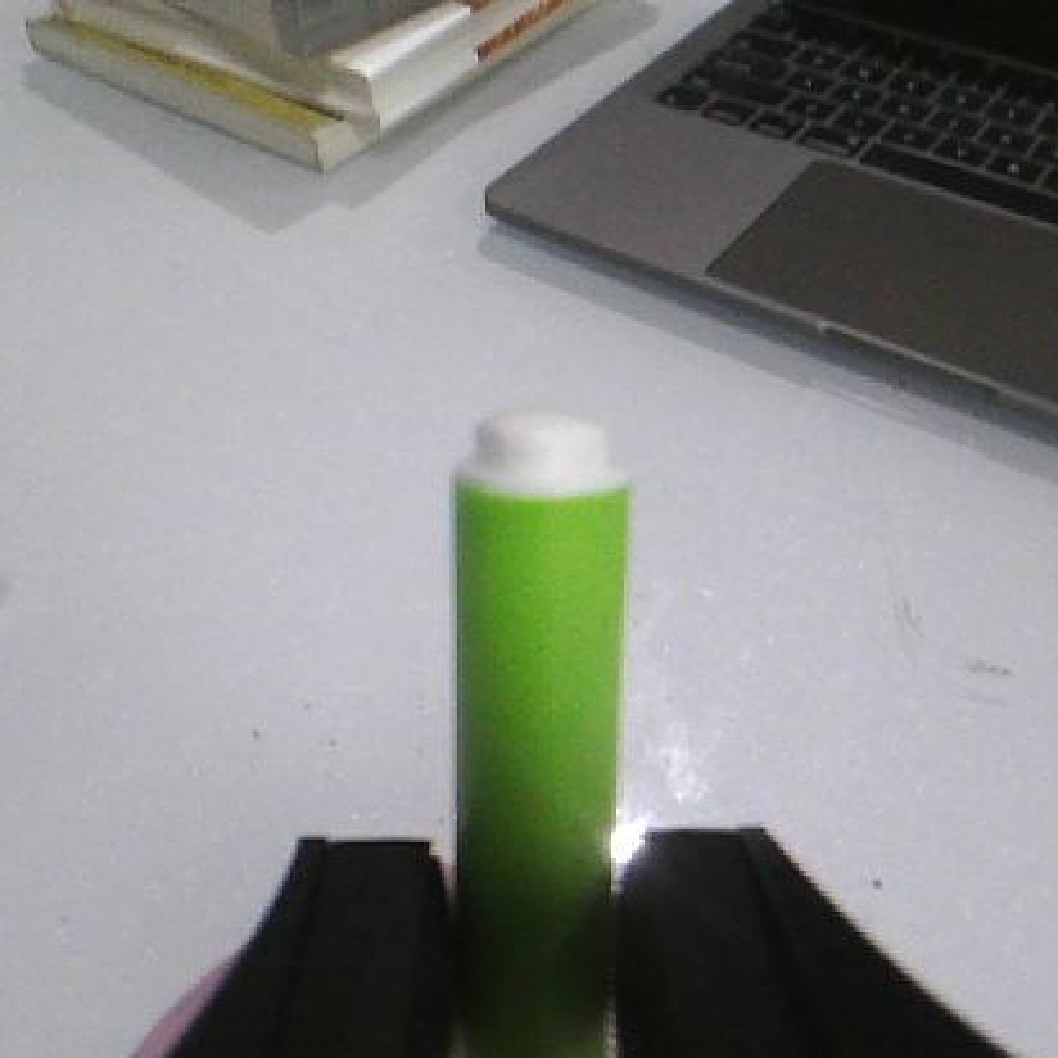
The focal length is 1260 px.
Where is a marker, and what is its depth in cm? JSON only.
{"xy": [535, 820], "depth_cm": 10.5}
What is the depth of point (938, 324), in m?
0.38
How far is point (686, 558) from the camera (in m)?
0.33
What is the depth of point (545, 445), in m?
0.10
